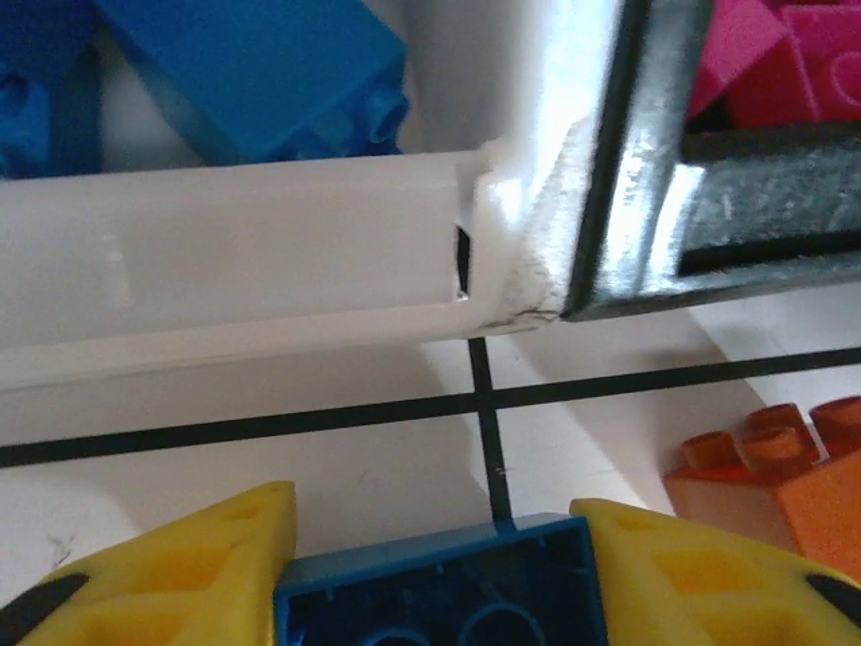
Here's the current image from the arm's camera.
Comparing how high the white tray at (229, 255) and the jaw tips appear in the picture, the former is higher.
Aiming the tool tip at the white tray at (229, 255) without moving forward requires 2.5 cm to the left and 5.2 cm up.
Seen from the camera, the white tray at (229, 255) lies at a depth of 6.3 cm.
